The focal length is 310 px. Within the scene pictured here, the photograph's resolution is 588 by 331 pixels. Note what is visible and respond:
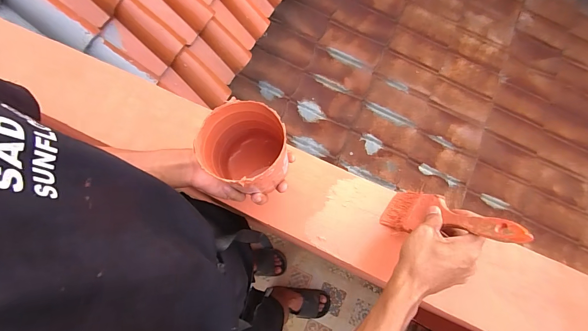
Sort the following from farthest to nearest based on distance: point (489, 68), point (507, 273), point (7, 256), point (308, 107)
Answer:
point (489, 68) > point (308, 107) > point (507, 273) > point (7, 256)

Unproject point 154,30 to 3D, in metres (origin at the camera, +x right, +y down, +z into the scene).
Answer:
(-0.541, -0.520, 1.188)

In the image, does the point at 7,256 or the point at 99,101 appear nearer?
the point at 7,256

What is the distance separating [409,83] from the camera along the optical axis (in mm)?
1889

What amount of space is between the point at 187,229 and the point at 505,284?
1.511ft

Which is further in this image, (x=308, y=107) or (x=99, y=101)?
(x=308, y=107)

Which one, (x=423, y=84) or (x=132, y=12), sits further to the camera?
(x=423, y=84)

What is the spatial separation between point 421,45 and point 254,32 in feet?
3.758

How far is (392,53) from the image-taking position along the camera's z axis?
6.288ft

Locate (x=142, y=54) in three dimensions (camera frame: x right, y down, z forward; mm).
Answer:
(-581, -423, 1174)

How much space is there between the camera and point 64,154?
0.854 ft

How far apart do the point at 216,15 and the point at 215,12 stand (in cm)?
1.5

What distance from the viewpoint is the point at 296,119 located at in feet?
5.713

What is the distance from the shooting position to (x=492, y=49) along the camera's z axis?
80.42 inches

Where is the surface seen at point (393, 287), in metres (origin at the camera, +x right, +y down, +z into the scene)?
(0.112, 0.138, 0.347)

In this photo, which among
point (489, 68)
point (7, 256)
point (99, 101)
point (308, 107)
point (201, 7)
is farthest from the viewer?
point (489, 68)

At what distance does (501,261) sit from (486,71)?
6.432 feet

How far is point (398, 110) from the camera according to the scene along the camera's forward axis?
185.2 cm

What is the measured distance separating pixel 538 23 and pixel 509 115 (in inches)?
30.48

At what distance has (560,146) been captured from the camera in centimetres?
195.0

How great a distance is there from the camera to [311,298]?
1304 mm

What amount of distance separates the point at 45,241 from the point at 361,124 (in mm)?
1730

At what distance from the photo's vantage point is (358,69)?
184.9 cm
